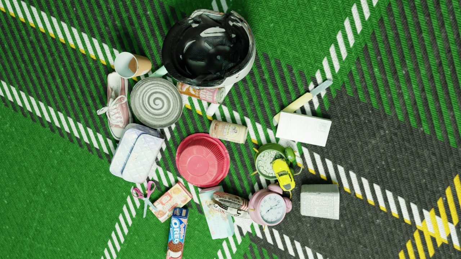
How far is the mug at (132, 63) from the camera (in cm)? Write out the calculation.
Edges: (113, 65), (151, 65)
Physical size parallel to the image plane ≈ 12.0 cm
Size in pixels = 151 - 113 = 38 px
Focal length ≈ 330 px
Distance from the camera = focal length × physical size / size in pixels = 330 × 12.0 / 38 = 104.2 cm
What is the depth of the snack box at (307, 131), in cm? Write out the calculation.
Edges: (277, 124), (328, 133)
Physical size parallel to the image plane ≈ 16.2 cm
Size in pixels = √((328 - 277)² + (133 - 124)²) = 52 px
Distance from the camera = focal length × physical size / size in pixels = 330 × 16.2 / 52 = 102.8 cm
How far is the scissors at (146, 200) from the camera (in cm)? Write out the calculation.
Edges: (134, 186), (145, 217)
Physical size parallel to the image plane ≈ 11.6 cm
Size in pixels = √((145 - 134)² + (217 - 186)²) = 33 px
Distance from the camera = focal length × physical size / size in pixels = 330 × 11.6 / 33 = 116.0 cm
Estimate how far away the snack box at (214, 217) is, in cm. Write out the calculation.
Edges: (209, 187), (224, 238)
Physical size parallel to the image plane ≈ 18.0 cm
Size in pixels = √((224 - 209)² + (238 - 187)²) = 53 px
Distance from the camera = focal length × physical size / size in pixels = 330 × 18.0 / 53 = 112.1 cm
